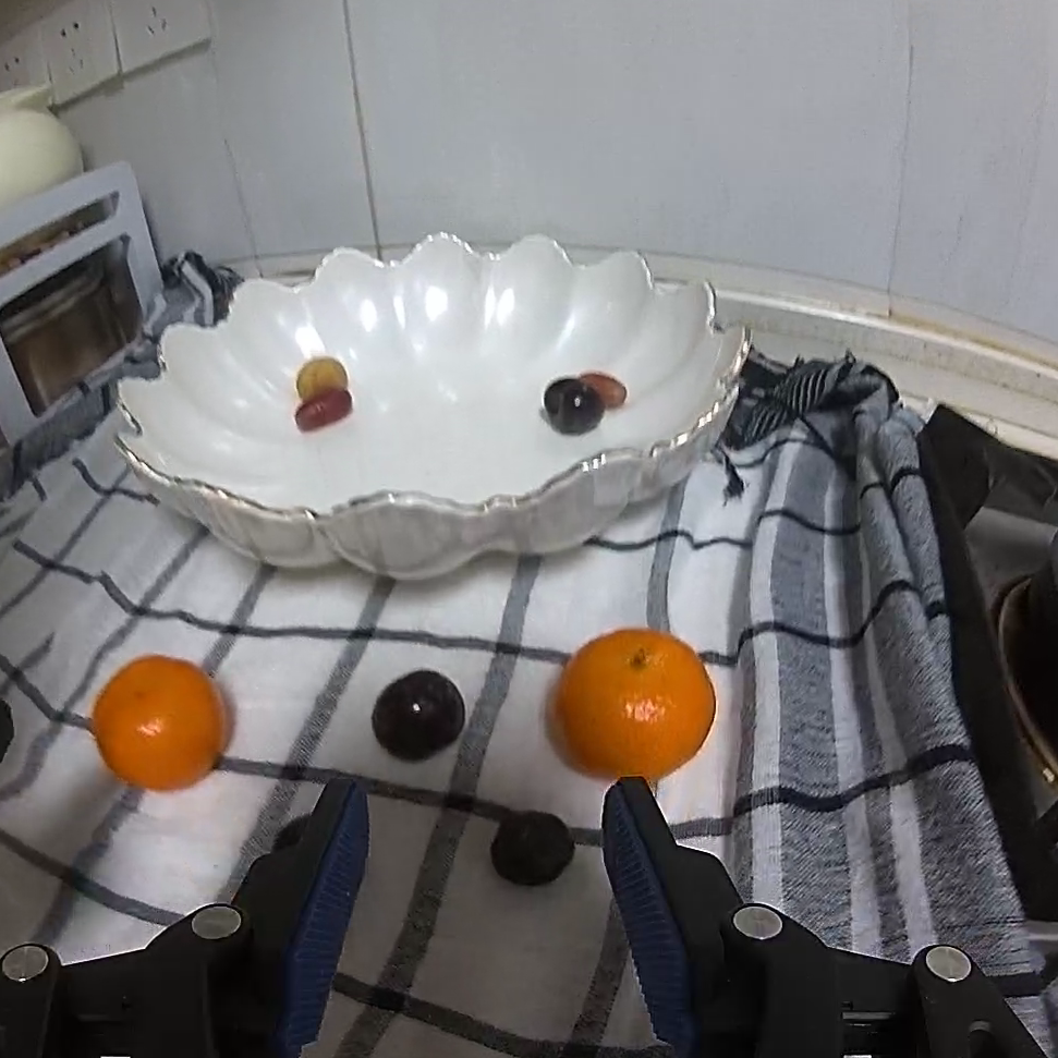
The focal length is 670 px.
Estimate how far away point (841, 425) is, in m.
0.29
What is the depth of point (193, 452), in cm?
27.8
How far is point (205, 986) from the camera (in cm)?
6.4
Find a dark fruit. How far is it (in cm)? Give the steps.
Location: (417, 717)
Edges: (376, 738), (459, 692)
Apparent span = sqrt((459 - 376)^2 + (738 - 692)^2) = 95 px
True span: about 2.8 cm
Distance = focal length * true span / apparent span = 670 * 2.8 / 95 = 19.7 cm
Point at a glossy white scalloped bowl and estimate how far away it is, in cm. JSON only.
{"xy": [448, 465], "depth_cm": 30.1}
